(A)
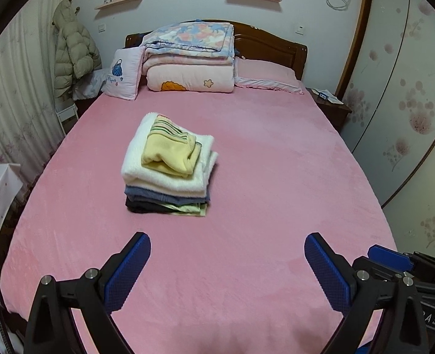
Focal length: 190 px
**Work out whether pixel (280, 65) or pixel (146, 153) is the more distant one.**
pixel (280, 65)

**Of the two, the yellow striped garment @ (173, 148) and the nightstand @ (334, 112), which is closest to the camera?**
yellow striped garment

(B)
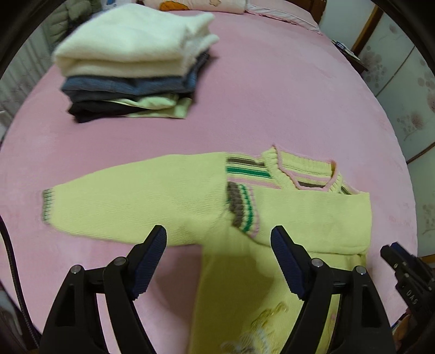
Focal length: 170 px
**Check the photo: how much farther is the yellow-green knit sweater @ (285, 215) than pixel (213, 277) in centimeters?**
4.1

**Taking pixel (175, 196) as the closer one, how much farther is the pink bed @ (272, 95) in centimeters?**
10.6

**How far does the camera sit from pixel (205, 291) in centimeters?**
16.7

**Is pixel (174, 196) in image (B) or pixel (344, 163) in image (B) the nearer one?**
pixel (174, 196) in image (B)

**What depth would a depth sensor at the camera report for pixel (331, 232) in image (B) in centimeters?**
21.3

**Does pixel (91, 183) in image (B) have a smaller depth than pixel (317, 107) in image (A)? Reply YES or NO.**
YES

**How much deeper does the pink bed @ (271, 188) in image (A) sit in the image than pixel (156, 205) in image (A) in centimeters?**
12.0

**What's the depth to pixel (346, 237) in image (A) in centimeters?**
56.3

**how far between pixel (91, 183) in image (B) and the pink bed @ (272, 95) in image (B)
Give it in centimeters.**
38.2

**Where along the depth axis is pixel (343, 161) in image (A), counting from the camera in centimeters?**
87.0

